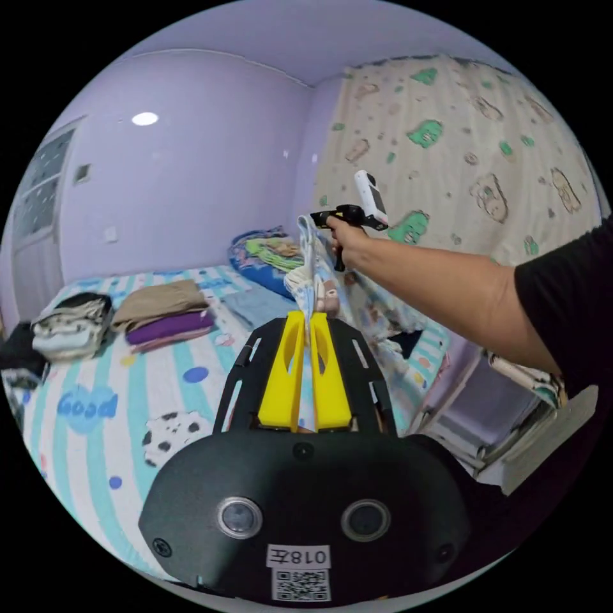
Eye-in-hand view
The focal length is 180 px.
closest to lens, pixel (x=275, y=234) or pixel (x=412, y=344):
pixel (x=412, y=344)
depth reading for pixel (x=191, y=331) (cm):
70.6
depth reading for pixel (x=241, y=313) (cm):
93.1
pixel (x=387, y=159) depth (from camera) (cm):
103.9
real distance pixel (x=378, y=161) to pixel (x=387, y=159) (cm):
8.0
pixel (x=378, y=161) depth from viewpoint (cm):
110.0
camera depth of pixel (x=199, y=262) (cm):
170.7
